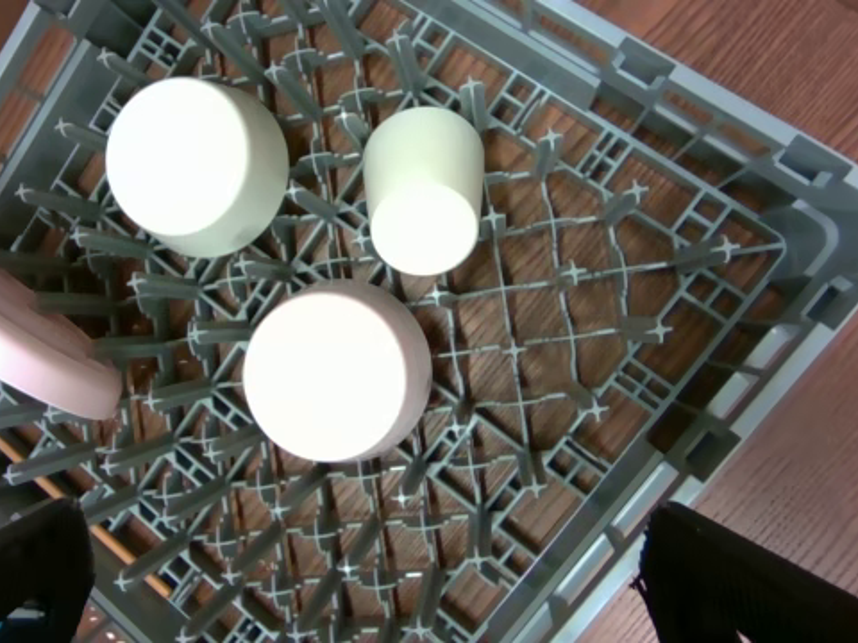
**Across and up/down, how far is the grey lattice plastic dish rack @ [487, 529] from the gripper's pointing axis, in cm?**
Right: 7.8 cm, then down: 21.1 cm

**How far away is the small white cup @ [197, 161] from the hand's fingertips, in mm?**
About 309 mm

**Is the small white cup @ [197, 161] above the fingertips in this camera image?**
Yes

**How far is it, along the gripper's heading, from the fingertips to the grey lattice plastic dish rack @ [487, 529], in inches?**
About 8.5 in

